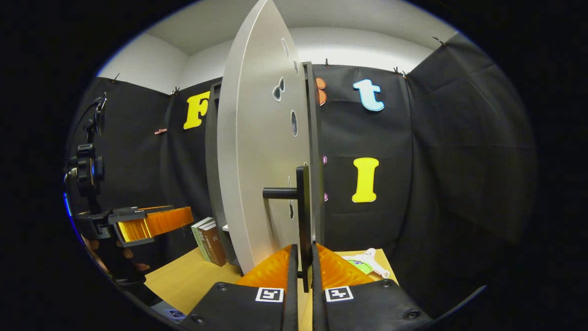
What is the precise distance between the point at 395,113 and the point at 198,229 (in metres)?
1.279

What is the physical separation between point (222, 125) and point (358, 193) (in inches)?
34.86

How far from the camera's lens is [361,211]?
85.4 cm

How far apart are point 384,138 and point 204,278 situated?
4.127 feet

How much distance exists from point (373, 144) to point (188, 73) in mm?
1669

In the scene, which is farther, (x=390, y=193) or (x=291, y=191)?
(x=390, y=193)

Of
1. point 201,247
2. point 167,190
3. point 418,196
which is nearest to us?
point 201,247

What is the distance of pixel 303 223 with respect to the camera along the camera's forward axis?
0.110 metres

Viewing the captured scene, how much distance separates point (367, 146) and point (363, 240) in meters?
0.678

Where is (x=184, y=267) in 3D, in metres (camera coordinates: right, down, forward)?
(-0.564, 0.563, 0.500)

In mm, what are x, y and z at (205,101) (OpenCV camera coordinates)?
(-573, -476, 846)

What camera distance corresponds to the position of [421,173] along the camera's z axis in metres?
0.720

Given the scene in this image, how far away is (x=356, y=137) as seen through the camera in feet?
2.759

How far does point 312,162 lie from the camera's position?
0.418 meters

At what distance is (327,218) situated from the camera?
872 millimetres

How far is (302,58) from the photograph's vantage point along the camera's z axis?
0.917 meters

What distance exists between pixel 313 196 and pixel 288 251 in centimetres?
31.5

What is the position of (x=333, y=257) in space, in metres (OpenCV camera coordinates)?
(0.029, 0.078, 0.100)

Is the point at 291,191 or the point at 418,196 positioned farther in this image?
the point at 418,196

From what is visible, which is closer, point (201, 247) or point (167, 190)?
point (201, 247)

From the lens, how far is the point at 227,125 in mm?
97

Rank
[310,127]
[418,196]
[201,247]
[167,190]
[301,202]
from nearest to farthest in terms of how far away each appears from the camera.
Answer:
[301,202], [310,127], [201,247], [418,196], [167,190]

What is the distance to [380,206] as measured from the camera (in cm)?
83.9
